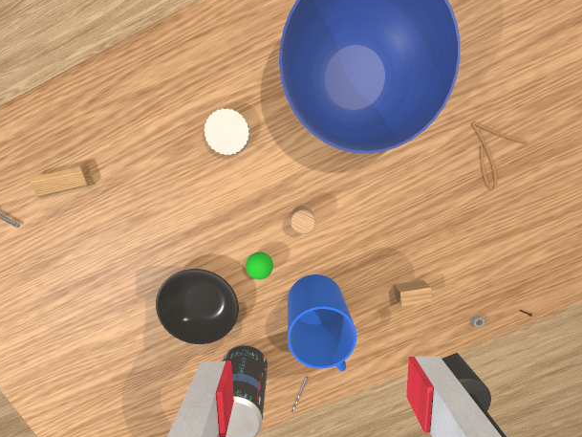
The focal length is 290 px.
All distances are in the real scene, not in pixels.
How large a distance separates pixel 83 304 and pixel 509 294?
671 millimetres

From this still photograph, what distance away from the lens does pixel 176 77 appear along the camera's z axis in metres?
0.388

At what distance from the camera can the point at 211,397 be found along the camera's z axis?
0.094 meters

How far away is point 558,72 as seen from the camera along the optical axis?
0.390 metres

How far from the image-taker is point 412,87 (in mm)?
371

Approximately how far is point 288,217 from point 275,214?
0.019 meters

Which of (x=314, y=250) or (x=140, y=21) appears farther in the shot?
(x=140, y=21)

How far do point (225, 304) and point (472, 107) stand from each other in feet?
1.502

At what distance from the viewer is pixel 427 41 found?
34.5 centimetres

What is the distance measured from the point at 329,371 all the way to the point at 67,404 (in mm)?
445

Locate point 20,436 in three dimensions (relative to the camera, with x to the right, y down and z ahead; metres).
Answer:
(-1.264, 1.019, 1.366)

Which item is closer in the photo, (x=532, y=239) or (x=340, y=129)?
(x=340, y=129)

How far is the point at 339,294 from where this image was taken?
1.356 ft

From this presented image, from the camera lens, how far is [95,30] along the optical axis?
101.4cm

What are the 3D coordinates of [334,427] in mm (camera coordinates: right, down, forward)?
(207, 988, 1372)

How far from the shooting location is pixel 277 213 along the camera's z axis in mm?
428

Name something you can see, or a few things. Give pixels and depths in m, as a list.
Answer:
- bowl (369,63): 0.382 m
- ball (259,265): 0.404 m
- cap (226,132): 0.386 m
- cylinder (302,220): 0.392 m
- mug (319,327): 0.453 m
- can (246,393): 0.378 m

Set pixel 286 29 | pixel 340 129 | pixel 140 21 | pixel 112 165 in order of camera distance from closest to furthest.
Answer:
pixel 286 29 → pixel 340 129 → pixel 112 165 → pixel 140 21
